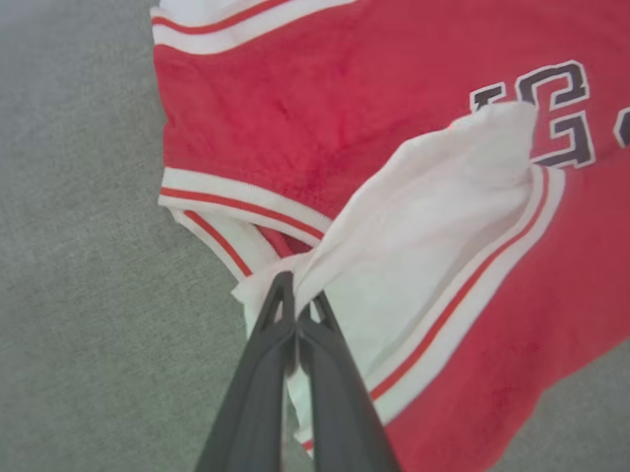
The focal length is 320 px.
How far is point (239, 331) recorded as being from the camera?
6.31 inches

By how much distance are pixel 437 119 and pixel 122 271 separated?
0.183 metres

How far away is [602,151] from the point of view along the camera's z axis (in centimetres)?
17.1

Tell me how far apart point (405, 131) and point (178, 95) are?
4.50 inches

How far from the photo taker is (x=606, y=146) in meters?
0.171

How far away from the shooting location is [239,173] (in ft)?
0.496

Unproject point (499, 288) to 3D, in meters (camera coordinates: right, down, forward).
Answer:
(0.088, 0.025, 0.157)

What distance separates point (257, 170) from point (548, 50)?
172mm

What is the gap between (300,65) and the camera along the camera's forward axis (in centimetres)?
16.1

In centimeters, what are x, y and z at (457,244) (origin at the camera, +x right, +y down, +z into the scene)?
(6.7, 0.4, 15.5)

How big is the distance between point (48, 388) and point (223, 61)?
0.637 feet

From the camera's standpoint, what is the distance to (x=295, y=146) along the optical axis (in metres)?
0.156

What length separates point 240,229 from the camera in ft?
0.499

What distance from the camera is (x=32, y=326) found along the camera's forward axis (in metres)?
0.164

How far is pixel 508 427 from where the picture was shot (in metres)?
0.156

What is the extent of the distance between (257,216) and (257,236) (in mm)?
11

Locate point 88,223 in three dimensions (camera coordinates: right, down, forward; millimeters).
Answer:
(-125, -7, 169)

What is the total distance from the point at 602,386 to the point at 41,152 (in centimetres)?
33.3
